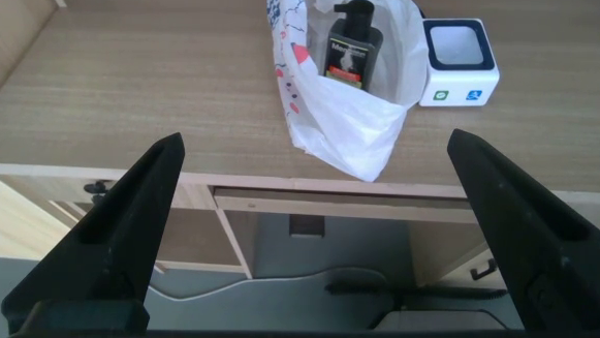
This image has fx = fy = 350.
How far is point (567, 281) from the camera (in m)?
0.07
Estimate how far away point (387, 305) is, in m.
0.96
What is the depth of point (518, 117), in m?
0.45
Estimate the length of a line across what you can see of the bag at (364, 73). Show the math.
Physical span ≈ 18.9 cm
Edge pixels: (276, 73), (425, 73)
Apparent span = 425 − 276 = 149 px
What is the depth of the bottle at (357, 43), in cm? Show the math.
Physical span ≈ 5.9 cm
Edge pixels: (328, 38), (379, 47)
Apparent span = √((379 − 328)² + (47 − 38)²) = 52 px
Depth = focal length × physical span / apparent span = 350 × 5.9 / 52 = 39.7 cm
